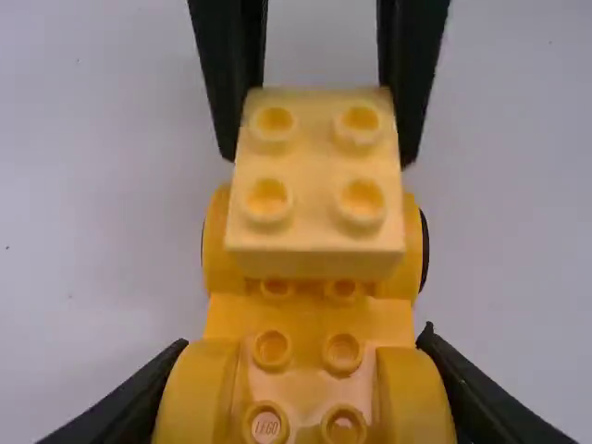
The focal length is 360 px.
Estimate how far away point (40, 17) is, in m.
0.212
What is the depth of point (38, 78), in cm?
17.9
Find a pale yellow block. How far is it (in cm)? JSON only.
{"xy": [315, 212], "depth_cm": 6.5}
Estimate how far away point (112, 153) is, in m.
0.150
